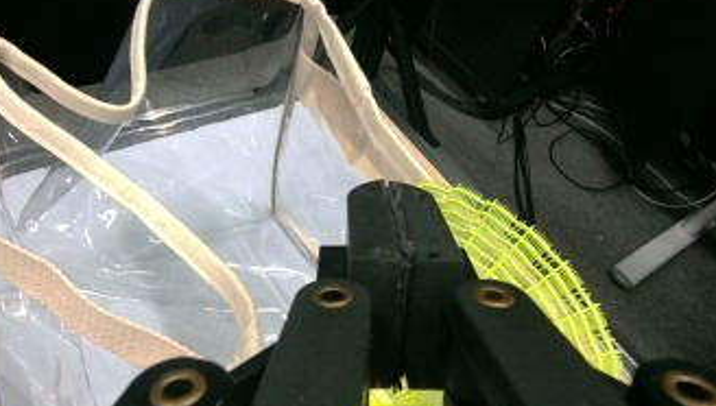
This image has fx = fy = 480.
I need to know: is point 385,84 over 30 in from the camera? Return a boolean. true
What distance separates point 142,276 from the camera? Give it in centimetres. 33.8 cm
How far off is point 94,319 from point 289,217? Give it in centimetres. 22.9 cm
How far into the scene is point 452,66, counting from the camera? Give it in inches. 64.0 in
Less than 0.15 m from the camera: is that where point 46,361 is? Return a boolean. false
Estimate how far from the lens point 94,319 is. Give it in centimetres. 17.7 cm
